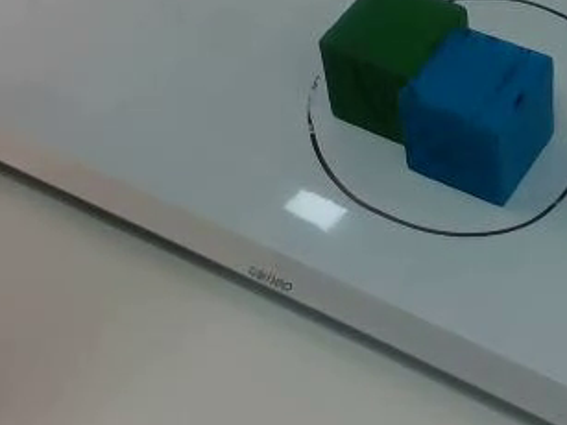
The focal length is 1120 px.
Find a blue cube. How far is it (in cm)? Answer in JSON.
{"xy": [475, 109], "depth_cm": 46.4}
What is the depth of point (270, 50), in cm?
57.6
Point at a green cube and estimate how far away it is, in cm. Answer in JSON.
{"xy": [381, 41], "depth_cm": 49.7}
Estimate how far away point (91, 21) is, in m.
0.602
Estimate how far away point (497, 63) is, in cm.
48.1
